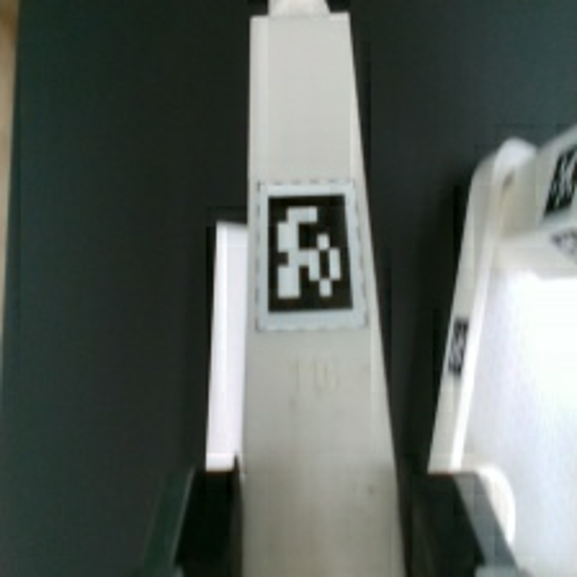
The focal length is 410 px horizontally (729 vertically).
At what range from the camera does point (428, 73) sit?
272 mm

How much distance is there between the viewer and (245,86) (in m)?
0.273

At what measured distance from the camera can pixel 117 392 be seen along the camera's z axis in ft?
0.888

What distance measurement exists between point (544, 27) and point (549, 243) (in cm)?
11.5

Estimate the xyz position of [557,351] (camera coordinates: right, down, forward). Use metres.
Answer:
(0.173, 0.025, 0.266)

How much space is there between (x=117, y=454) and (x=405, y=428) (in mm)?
191

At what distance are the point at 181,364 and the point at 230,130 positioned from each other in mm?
94

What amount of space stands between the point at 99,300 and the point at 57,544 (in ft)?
0.312

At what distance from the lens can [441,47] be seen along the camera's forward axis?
0.272m

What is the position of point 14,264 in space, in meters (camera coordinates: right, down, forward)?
(-0.186, -0.007, 0.272)

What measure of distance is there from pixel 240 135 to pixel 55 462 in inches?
6.82

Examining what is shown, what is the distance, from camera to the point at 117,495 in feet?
0.887

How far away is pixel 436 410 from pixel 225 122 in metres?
0.176

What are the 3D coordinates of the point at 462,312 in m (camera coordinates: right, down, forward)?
(0.107, 0.010, 0.258)

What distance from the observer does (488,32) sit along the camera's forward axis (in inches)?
10.70

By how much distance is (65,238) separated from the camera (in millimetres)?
272

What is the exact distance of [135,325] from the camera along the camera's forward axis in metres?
0.271

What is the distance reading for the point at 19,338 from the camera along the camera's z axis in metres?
0.271
